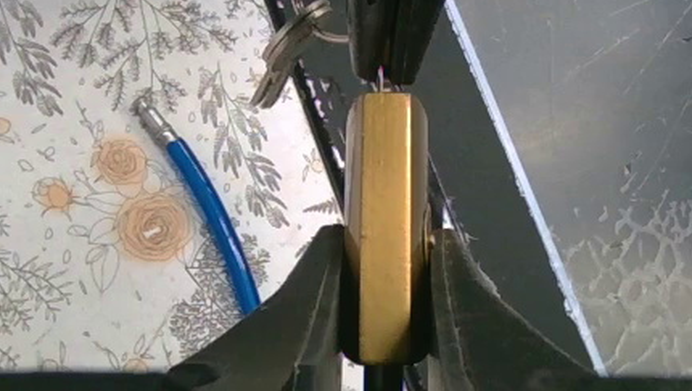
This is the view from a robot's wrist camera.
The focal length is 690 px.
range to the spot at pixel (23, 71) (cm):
40
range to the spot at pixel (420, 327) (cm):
11
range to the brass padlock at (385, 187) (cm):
12
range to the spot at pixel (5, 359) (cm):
37
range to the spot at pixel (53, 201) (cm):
39
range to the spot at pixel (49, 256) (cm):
38
